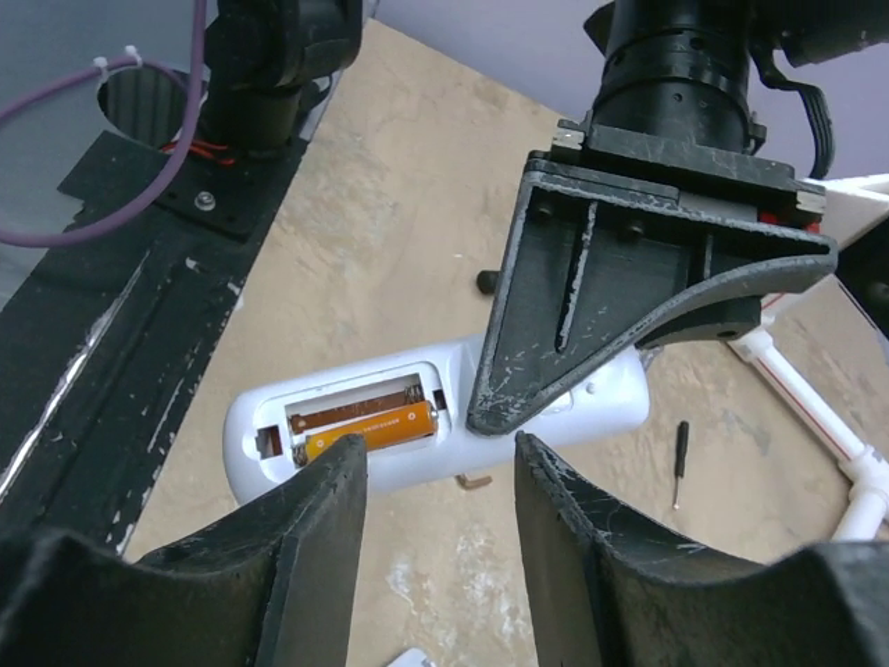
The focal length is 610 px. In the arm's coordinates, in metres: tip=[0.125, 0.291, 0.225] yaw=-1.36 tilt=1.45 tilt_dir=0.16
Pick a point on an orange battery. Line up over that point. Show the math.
Orange battery: pixel (402, 424)
Spot straight below the gripper: (276, 617)
Offset right in the picture ≈ 0.002 m
Offset up in the picture ≈ 0.024 m
Picture right, in the arm's axes = (cos(yaw), sin(yaw)) = (cos(-1.36), sin(-1.36)) = (0.209, -0.978)
Picture up, in the arm's axes = (-sin(yaw), cos(yaw)) = (0.978, 0.209)
Move = offset right × picture right + offset up × picture up = 0.002 × (0.209, -0.978) + 0.024 × (0.978, 0.209) = (0.024, 0.003) m
Goal = tip + move = (0.125, 0.291) + (0.024, 0.003) = (0.149, 0.294) m
Length of the move = √(0.024² + 0.003²) = 0.024 m
Lined up before the move (within 0.02 m)? 0.024 ≥ 0.02, so no
